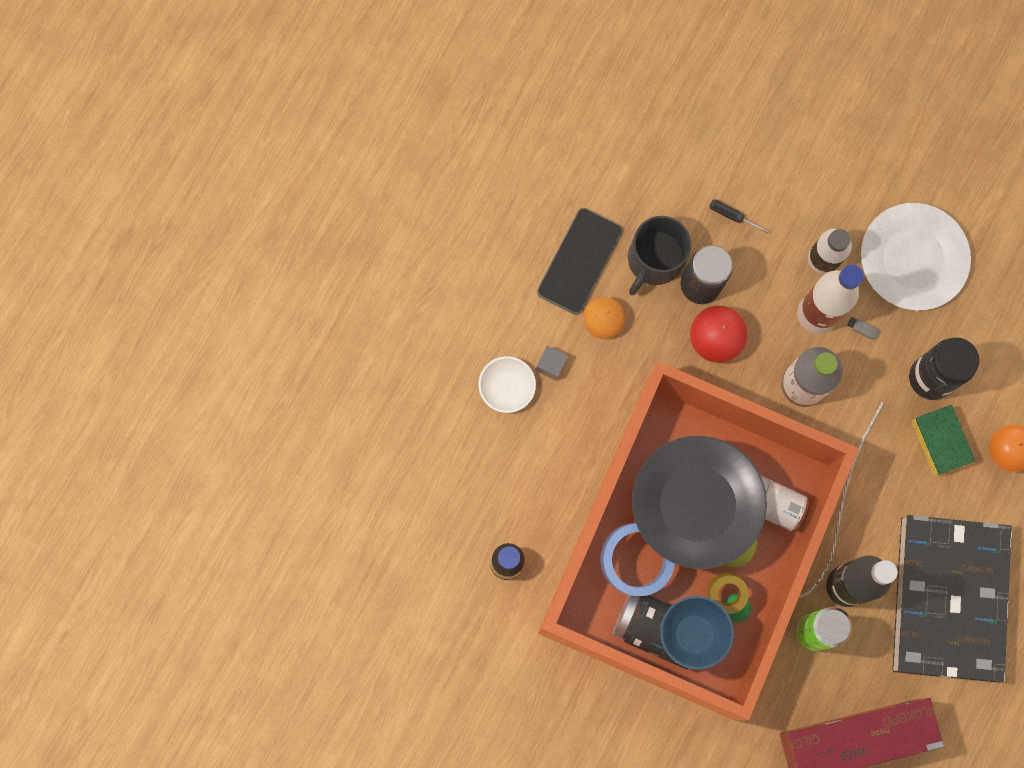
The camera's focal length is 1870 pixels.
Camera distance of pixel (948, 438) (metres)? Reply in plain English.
From the lens, pixel (948, 438) is about 2.66 m away.
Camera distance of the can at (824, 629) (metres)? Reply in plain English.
From the lens, the can at (824, 629) is about 2.50 m away.
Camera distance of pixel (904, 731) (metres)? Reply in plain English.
From the lens, pixel (904, 731) is about 2.54 m away.
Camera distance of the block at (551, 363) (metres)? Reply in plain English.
From the lens, the block at (551, 363) is about 2.65 m away.
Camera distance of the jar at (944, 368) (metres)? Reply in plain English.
From the lens, the jar at (944, 368) is about 2.56 m away.
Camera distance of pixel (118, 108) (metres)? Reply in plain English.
From the lens, pixel (118, 108) is about 2.73 m away.
